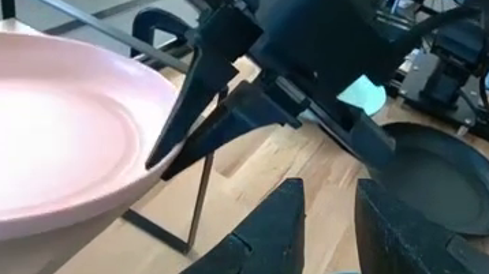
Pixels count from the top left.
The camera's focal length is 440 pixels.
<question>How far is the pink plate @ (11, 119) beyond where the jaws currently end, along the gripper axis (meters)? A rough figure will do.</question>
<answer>0.14 m</answer>
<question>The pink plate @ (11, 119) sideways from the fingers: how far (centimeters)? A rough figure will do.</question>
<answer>Left: 18 cm</answer>
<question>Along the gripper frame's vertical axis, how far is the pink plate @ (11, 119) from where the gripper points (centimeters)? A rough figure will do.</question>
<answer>Down: 3 cm</answer>
